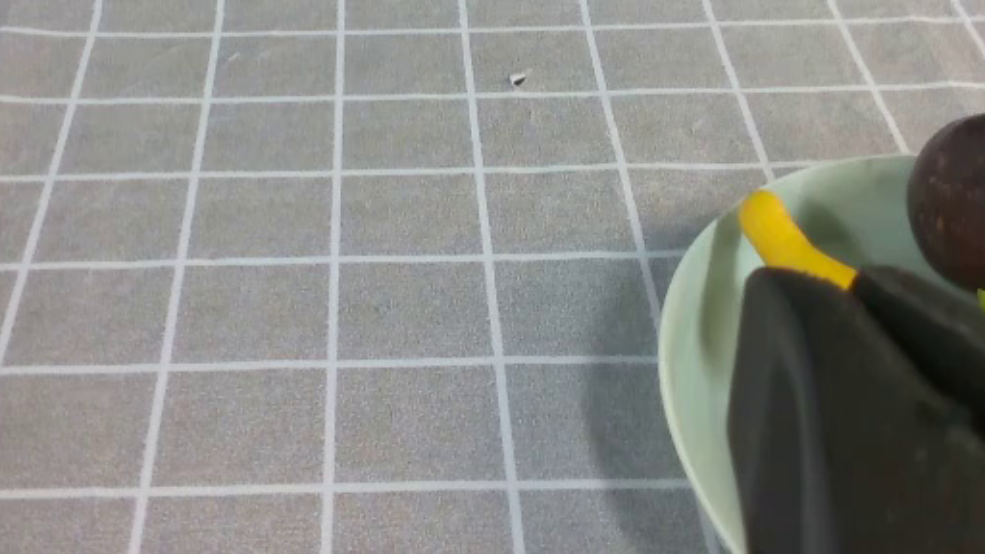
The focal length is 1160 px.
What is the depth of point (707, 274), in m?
0.34
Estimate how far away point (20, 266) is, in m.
0.36
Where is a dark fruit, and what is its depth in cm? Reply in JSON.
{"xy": [957, 187], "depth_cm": 32.6}
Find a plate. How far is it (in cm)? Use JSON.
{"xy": [845, 202], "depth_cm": 36.5}
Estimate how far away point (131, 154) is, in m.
0.40
